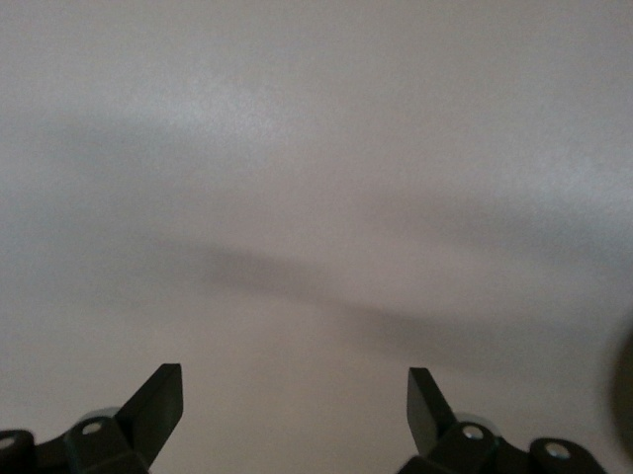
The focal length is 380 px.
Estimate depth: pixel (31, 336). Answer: 322 mm.
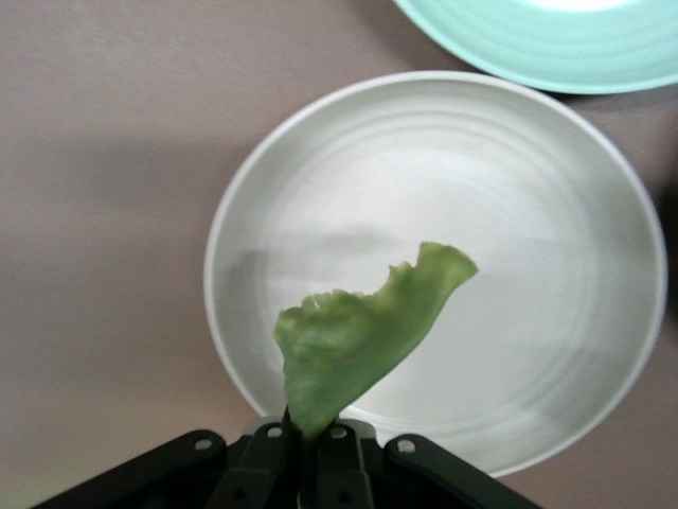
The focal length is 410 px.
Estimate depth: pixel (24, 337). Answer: 246 mm.
